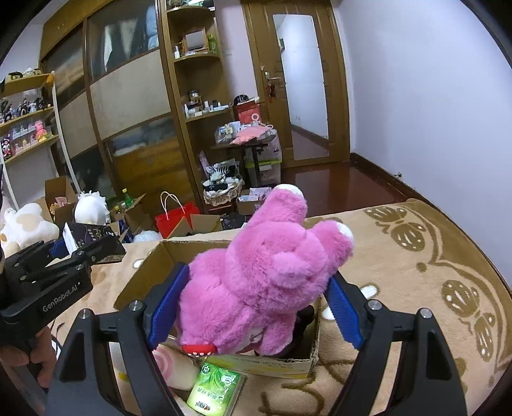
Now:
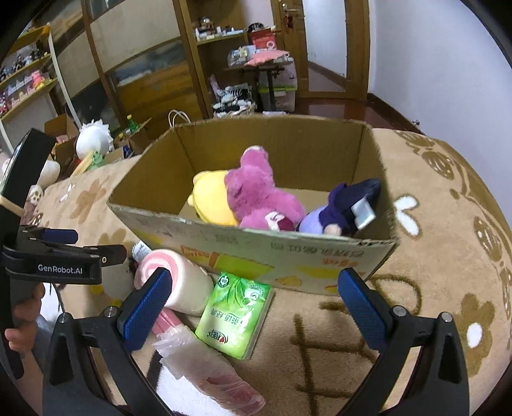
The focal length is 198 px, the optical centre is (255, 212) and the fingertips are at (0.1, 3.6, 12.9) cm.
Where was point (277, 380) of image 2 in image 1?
out of view
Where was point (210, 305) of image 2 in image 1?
[197, 385]
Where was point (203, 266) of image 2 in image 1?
[191, 357]
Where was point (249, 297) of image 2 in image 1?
[224, 381]
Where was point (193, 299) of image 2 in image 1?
[184, 380]
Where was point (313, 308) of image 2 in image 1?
[275, 388]
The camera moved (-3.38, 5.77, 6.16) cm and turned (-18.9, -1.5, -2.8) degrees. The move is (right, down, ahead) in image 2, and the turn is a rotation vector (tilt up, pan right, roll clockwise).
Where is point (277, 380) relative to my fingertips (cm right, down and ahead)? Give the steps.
Match in image 1: out of view, so can't triangulate
Depth by eye ≈ 13.0 cm
Right of the camera ≈ 2.0 cm
Down from the camera ≈ 15.2 cm
From the fingertips = (right, down, depth) - fingertips = (2.0, 15.2, 13.0) - (0.1, 3.6, 12.9) = (1.9, 11.6, 0.1) cm
Between the fingers? no
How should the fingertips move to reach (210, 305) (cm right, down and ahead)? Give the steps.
Match in image 1: (197, 385)
Lens distortion: too large to triangulate
Depth by eye ≈ 16.4 cm
Right of the camera ≈ -4.1 cm
Down from the camera ≈ 8.5 cm
From the fingertips = (right, down, depth) - fingertips = (-4.1, 8.5, 16.4) - (0.1, 3.6, 12.9) = (-4.2, 4.9, 3.5) cm
Between the fingers? no
